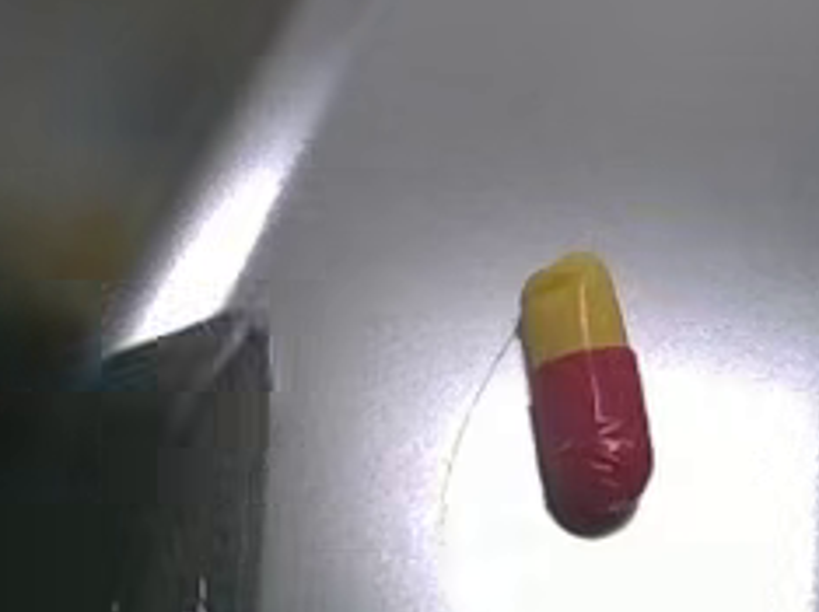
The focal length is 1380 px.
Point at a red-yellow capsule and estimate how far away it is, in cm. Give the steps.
Position in the image: (589, 407)
Edges: (563, 262), (608, 531)
Apparent size = sqrt((608 - 563)**2 + (531 - 262)**2) = 273 px
Physical size ~ 2.0 cm
Distance = focal length * physical size / apparent size = 1380 * 2.0 / 273 = 10.1 cm
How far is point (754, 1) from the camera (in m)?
0.121
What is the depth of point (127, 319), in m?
0.106
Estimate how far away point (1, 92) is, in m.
0.098
